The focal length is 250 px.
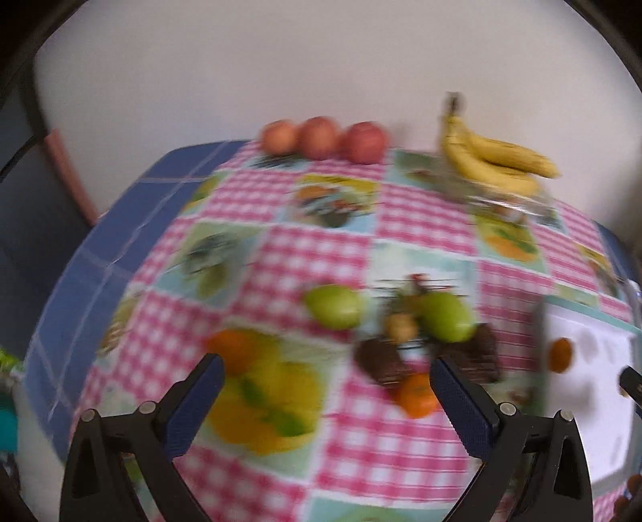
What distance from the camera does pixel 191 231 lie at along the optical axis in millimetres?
300

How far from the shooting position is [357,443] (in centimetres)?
15.9

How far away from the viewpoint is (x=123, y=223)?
34.0 cm

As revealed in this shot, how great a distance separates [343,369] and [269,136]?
379mm

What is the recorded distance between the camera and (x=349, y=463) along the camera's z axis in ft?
0.491

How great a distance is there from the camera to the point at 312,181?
33.5cm

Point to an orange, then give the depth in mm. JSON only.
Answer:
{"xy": [417, 396], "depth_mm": 151}

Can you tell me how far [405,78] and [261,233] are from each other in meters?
0.352

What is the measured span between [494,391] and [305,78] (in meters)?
0.532

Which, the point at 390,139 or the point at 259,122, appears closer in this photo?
the point at 390,139

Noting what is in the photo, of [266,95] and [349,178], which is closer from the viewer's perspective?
[349,178]

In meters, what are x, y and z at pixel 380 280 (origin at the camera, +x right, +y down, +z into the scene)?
(0.055, -0.003, 0.240)

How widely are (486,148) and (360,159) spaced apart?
0.643ft

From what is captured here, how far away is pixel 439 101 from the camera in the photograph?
0.990 ft

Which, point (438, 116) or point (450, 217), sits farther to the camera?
point (438, 116)

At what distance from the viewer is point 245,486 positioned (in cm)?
13.9

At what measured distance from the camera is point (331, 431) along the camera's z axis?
16.6cm

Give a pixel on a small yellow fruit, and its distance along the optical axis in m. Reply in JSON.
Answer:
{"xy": [401, 327], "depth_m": 0.190}

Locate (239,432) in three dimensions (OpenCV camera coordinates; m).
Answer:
(-0.070, 0.122, 0.166)
